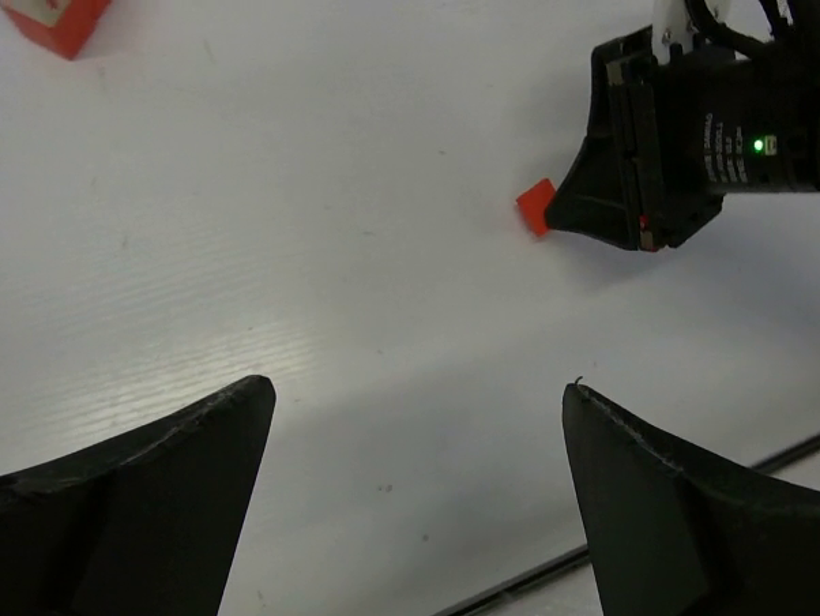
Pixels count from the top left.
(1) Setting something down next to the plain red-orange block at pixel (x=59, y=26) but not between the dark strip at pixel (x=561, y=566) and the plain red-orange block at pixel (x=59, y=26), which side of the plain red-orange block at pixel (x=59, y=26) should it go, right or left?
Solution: left
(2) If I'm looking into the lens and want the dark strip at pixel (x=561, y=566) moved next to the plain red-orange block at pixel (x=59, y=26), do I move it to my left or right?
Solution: right
